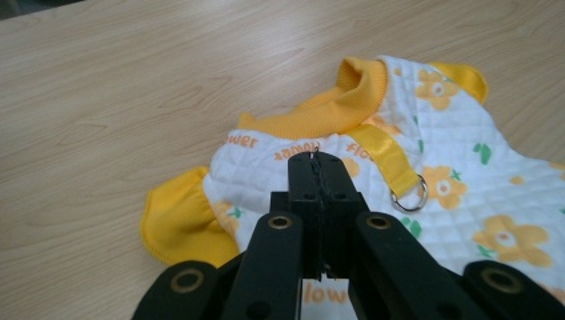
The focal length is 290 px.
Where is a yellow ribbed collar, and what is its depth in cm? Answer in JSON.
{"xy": [347, 100], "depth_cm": 19.0}
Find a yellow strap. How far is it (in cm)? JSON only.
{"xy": [393, 166], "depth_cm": 16.6}
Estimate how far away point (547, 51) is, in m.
0.263
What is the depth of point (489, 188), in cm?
17.1
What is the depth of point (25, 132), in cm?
20.0
